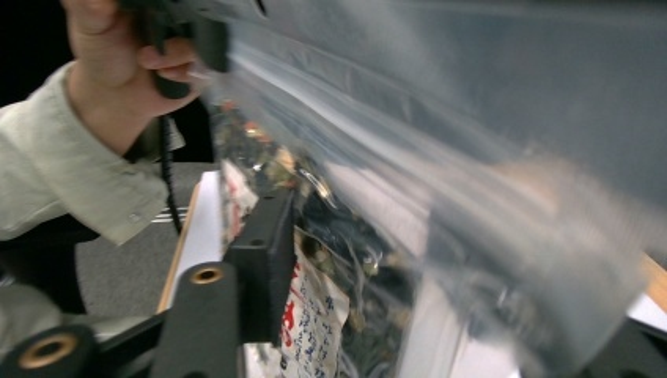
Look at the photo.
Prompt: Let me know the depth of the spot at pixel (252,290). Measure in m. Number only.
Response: 0.076

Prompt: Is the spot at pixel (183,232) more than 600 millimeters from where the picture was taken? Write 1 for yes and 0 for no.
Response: 0

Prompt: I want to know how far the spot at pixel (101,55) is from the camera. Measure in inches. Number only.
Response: 8.0

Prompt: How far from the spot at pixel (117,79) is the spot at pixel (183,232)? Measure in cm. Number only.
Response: 22.9

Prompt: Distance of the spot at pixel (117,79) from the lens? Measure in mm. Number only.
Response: 227

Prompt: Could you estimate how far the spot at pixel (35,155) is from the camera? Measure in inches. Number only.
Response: 10.0

